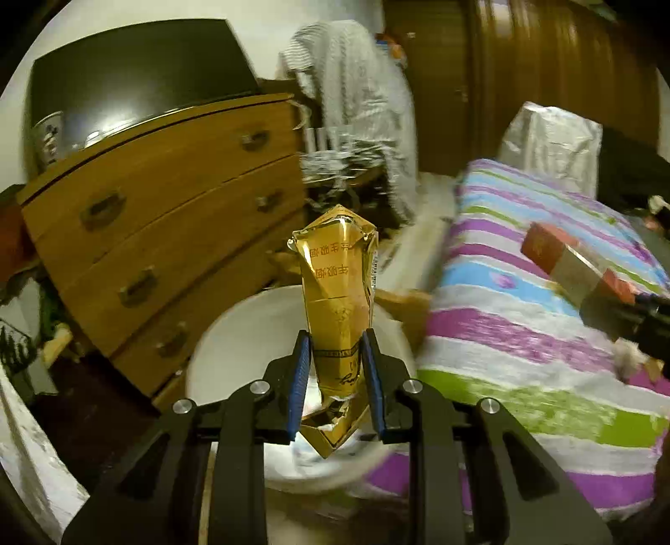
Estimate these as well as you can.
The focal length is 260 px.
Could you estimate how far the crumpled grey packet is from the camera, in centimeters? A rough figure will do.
not in view
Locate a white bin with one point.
235,331
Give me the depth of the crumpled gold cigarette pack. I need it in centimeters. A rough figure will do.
10 cm
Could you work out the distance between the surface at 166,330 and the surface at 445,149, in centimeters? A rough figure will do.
257 cm
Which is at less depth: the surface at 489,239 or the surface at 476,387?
the surface at 476,387
